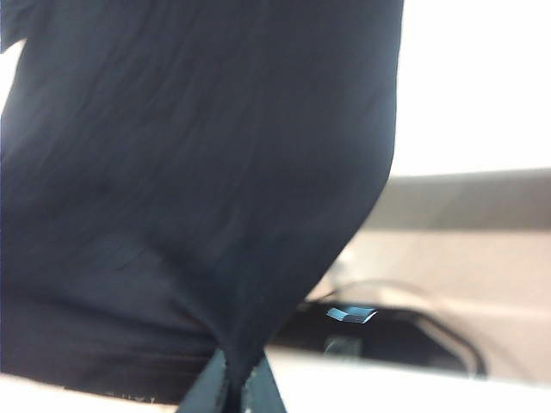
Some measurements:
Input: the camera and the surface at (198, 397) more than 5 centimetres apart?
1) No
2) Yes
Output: 2
